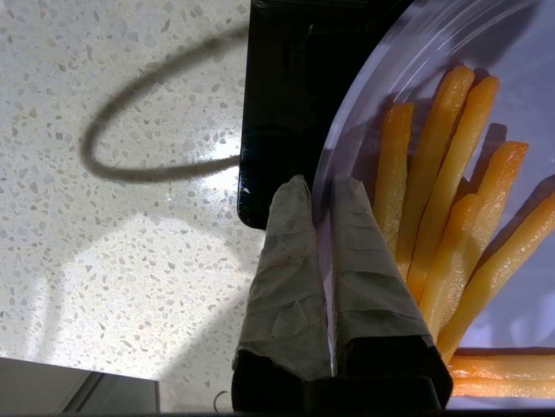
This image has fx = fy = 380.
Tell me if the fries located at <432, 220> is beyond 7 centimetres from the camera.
Yes

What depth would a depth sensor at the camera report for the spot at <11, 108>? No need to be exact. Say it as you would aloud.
Fifteen centimetres

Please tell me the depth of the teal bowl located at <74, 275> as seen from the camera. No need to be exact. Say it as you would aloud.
Teal bowl not found

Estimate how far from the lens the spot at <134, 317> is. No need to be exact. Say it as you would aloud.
Eighteen centimetres

